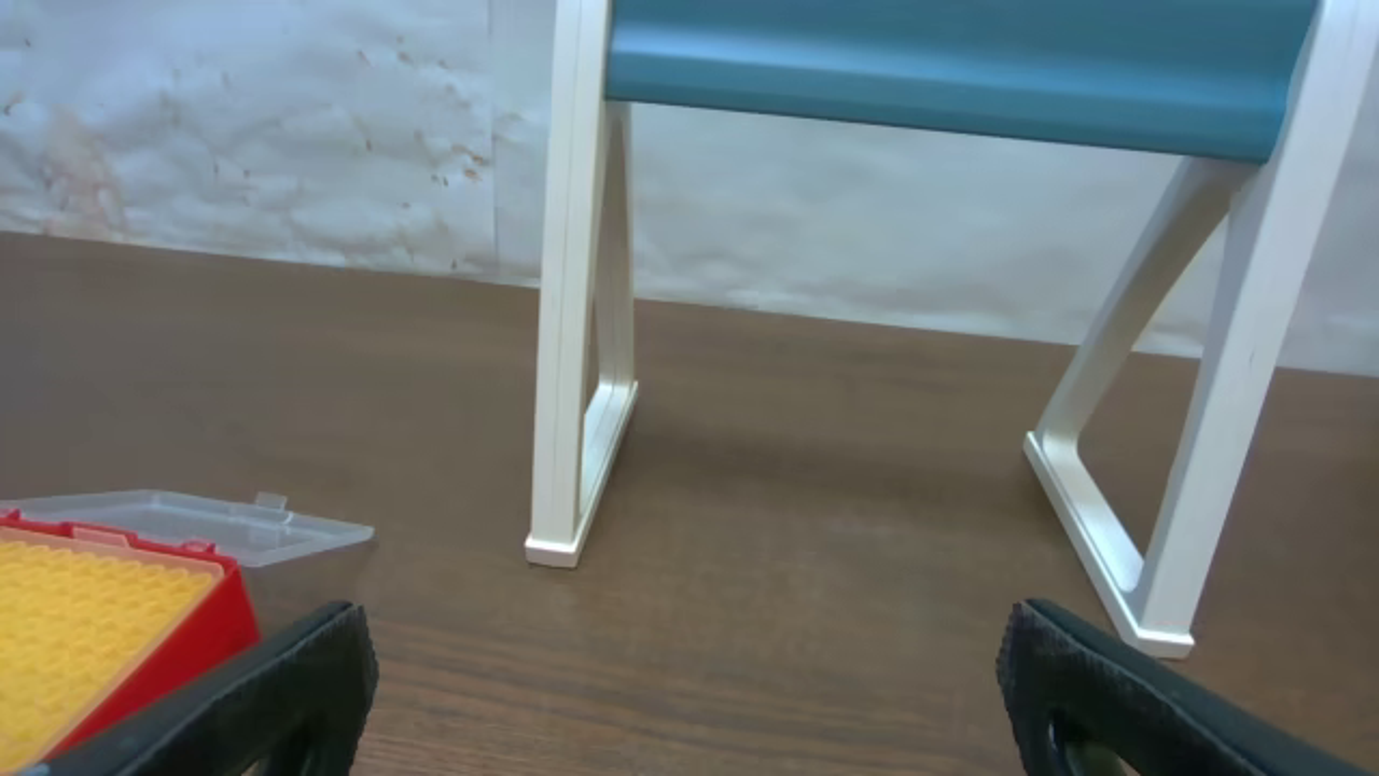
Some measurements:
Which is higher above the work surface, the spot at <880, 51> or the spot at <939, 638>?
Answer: the spot at <880, 51>
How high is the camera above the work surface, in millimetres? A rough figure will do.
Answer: about 251 millimeters
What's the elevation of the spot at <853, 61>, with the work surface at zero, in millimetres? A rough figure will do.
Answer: about 228 millimeters
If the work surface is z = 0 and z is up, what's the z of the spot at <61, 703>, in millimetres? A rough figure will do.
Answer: about 61 millimeters
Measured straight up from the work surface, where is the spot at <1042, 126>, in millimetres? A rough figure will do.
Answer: about 213 millimeters
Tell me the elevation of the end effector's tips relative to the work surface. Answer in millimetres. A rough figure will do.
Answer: about 174 millimeters
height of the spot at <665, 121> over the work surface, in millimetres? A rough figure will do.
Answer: about 150 millimeters
